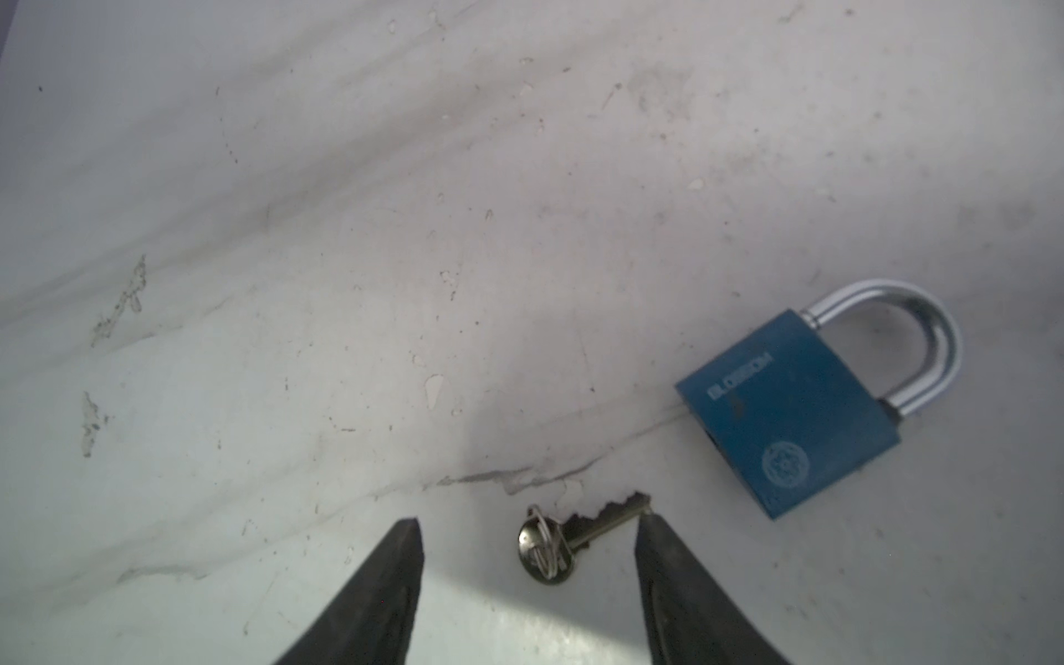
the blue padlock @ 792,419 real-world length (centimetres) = 6
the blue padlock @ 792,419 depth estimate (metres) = 0.09
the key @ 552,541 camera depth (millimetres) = 114
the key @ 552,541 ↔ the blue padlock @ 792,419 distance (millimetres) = 73
